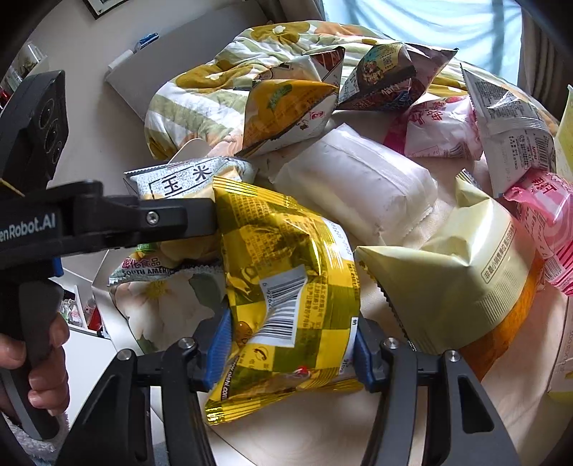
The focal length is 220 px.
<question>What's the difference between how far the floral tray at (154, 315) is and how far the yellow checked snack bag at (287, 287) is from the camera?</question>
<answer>About 2.8 inches</answer>
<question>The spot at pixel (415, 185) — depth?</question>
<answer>About 4.3 inches</answer>
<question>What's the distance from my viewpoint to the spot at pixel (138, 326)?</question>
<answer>About 5.8 inches</answer>
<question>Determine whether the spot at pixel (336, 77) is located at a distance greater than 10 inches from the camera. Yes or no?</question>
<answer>No</answer>
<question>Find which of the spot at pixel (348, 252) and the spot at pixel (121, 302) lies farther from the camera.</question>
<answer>The spot at pixel (121, 302)</answer>
